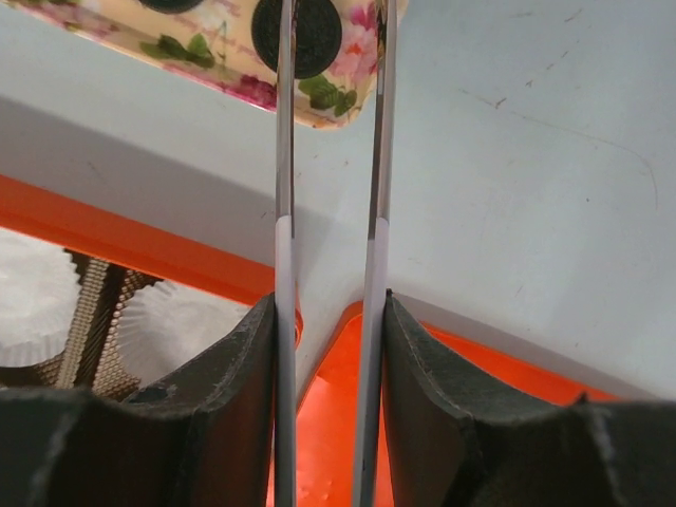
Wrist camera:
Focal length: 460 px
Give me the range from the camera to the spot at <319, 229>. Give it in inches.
11.0 inches
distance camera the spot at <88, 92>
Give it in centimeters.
23.8 centimeters
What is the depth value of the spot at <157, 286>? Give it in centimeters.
25.7 centimeters
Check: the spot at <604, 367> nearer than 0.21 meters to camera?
no
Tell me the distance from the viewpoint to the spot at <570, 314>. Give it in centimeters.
32.6 centimeters
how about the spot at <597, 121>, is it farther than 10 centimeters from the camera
yes
